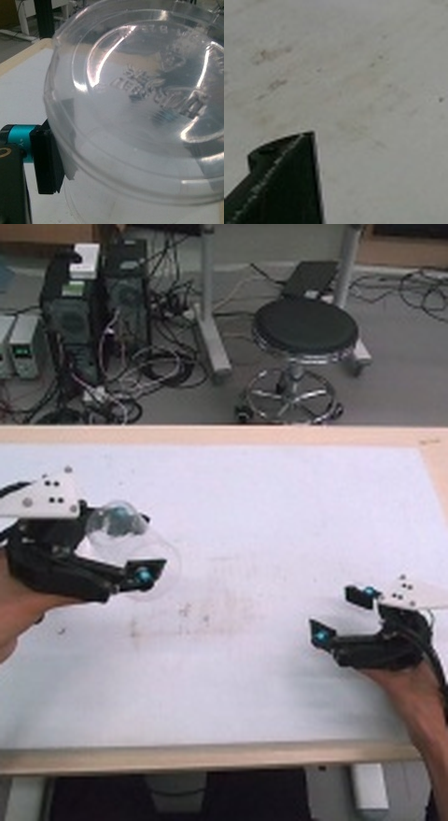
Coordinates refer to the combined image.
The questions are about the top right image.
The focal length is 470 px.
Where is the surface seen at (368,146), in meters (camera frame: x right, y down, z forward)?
(0.013, 0.013, 0.185)

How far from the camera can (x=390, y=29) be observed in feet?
0.821

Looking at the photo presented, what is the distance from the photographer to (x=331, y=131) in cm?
19.9

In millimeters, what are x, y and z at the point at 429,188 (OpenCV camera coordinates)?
(32, 26, 159)

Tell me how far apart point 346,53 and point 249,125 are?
0.199ft

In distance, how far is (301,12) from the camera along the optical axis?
0.965 feet

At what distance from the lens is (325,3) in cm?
29.5

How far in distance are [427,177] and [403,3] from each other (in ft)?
0.444

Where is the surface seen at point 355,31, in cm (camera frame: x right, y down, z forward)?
(1.2, -4.3, 25.8)

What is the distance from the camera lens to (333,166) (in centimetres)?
18.2

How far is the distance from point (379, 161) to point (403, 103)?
0.034 metres

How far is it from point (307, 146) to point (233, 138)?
0.388 ft

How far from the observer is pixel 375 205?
161 mm

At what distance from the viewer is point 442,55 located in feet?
0.716

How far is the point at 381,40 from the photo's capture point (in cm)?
24.5

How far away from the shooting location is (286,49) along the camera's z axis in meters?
0.263
